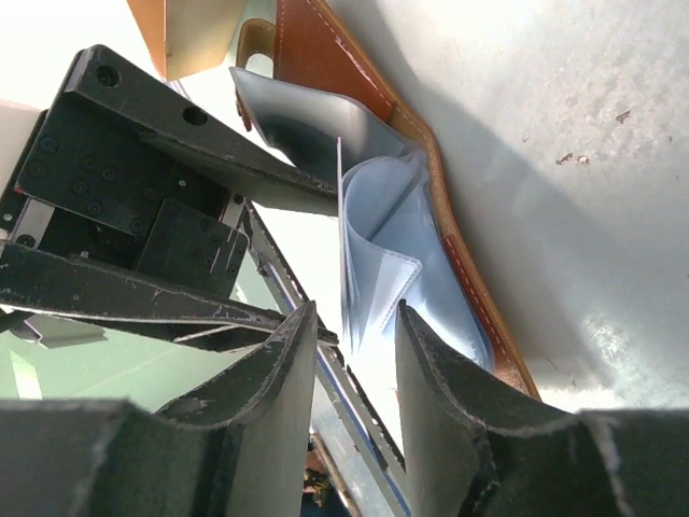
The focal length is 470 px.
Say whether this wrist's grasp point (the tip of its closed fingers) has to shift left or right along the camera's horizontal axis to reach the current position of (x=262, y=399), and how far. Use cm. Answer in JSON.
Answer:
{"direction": "left", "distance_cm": 1.7}

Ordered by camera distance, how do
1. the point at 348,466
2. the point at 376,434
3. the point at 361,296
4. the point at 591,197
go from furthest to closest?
1. the point at 348,466
2. the point at 376,434
3. the point at 361,296
4. the point at 591,197

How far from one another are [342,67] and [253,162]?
4.9cm

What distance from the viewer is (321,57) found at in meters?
0.16

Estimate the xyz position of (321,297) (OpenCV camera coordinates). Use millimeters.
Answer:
(-17, 30, 357)

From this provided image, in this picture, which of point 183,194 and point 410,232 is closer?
point 410,232

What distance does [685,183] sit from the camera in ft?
0.25

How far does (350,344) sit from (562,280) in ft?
0.24

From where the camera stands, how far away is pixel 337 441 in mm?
572

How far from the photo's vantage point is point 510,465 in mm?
45

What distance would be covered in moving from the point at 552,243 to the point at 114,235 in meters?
0.17

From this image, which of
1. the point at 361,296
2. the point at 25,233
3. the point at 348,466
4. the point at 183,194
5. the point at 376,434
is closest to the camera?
the point at 361,296

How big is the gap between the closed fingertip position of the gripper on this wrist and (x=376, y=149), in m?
0.05

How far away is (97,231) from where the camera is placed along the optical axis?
0.19 metres

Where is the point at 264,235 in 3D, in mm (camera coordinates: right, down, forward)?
(-78, -23, 458)

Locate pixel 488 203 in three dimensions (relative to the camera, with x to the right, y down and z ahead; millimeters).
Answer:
(39, -15, 125)

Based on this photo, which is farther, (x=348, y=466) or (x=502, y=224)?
(x=348, y=466)

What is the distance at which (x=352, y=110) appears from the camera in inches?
5.82

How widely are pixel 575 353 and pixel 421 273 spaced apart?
47mm

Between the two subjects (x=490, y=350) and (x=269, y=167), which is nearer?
(x=490, y=350)

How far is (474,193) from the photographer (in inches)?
5.08

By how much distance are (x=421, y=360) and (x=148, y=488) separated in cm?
6.6

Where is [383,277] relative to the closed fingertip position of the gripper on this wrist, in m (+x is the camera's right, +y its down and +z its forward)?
(0.008, -0.011, -0.008)

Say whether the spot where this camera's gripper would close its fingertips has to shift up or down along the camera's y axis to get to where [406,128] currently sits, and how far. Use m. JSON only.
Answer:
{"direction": "up", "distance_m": 0.057}

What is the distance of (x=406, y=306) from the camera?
137 millimetres

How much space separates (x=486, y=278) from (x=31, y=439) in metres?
0.13

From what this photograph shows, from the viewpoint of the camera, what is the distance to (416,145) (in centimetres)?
13.9
